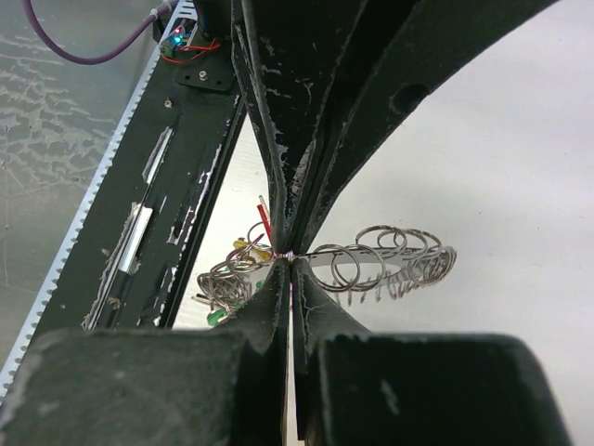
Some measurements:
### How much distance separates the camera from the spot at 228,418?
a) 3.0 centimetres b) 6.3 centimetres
a) 3.0 centimetres

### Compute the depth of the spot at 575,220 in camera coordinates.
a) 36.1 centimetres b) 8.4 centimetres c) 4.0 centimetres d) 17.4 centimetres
a) 36.1 centimetres

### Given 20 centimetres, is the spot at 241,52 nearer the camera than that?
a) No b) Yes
b) Yes

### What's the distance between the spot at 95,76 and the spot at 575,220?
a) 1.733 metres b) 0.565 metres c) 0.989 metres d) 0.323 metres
b) 0.565 metres

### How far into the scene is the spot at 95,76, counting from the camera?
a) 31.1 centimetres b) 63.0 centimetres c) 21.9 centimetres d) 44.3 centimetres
d) 44.3 centimetres

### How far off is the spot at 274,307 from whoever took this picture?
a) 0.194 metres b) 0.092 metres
b) 0.092 metres

